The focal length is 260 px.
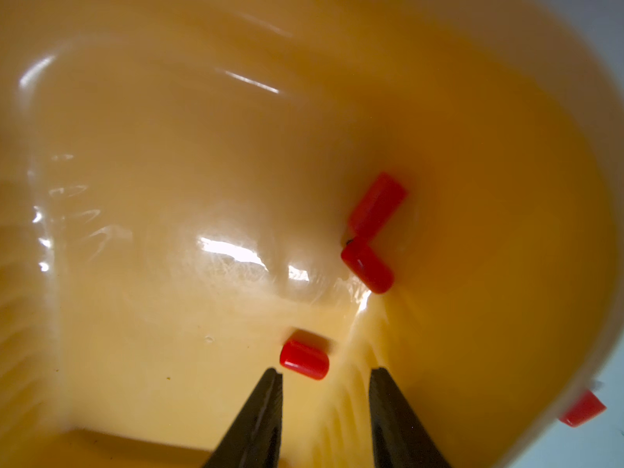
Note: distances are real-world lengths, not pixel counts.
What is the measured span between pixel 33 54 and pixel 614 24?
0.174 meters

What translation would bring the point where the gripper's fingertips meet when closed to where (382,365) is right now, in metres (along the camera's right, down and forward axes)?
(0.026, 0.002, 0.015)

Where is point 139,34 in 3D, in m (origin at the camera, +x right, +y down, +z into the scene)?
(-0.049, -0.053, 0.076)

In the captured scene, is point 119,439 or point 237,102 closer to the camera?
point 237,102

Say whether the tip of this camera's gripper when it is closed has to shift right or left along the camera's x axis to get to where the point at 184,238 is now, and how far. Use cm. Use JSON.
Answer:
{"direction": "left", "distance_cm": 5.3}

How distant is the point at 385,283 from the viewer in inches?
4.08

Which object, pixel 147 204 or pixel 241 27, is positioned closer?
pixel 241 27

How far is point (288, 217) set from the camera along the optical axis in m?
0.100

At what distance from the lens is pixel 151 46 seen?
3.06 inches

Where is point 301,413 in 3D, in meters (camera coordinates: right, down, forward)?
(-0.006, 0.093, 0.146)

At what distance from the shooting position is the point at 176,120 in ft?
0.283

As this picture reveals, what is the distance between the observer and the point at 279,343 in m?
0.126

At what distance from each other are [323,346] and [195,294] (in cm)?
6.3

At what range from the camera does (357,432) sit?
4.74 inches

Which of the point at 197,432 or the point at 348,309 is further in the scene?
the point at 197,432

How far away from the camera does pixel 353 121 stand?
0.285 ft

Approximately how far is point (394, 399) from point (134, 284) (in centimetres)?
10.7

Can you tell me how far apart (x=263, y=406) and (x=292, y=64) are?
95mm

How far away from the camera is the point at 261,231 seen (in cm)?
10.2

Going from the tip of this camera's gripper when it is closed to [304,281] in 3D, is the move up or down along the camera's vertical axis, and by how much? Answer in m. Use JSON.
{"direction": "up", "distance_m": 0.031}

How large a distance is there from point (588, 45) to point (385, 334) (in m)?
0.116

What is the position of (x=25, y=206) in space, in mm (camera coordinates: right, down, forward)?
(-101, -9, 96)

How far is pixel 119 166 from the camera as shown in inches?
3.61

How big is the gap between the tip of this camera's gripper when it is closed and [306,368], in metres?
0.028

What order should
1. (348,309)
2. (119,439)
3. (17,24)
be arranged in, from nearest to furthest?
(17,24)
(348,309)
(119,439)

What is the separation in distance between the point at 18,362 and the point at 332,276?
0.454ft

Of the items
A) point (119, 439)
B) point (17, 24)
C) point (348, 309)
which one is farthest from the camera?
point (119, 439)
